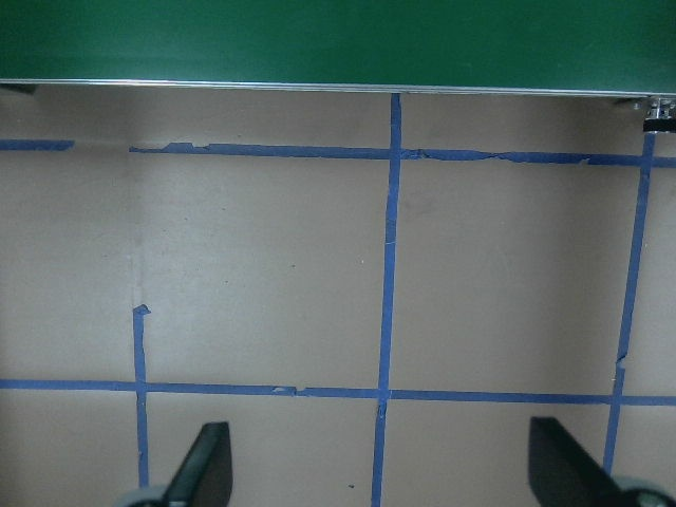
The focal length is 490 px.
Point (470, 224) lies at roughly 473 millimetres from the camera.
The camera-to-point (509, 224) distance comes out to 473 millimetres.
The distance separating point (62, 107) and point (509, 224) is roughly 438 millimetres.
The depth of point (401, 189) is 468 millimetres.
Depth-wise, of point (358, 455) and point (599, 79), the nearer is point (599, 79).
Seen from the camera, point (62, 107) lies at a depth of 456 millimetres.
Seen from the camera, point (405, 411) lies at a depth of 502 millimetres.
